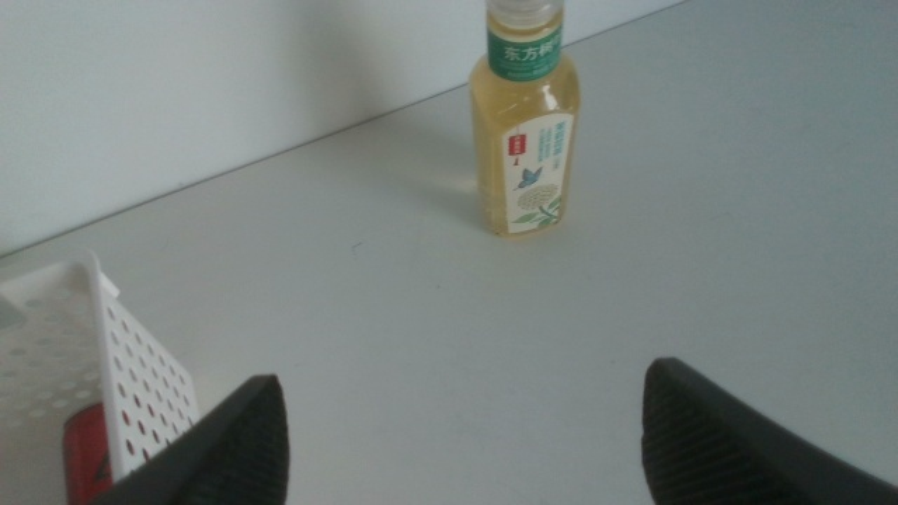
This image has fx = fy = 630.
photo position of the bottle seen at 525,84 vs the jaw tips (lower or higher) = higher
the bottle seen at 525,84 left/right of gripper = right
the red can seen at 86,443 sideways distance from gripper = 8.7 inches left
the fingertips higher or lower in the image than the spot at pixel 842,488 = higher
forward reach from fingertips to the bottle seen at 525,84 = 10.2 inches
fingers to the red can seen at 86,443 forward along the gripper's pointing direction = 8.4 inches
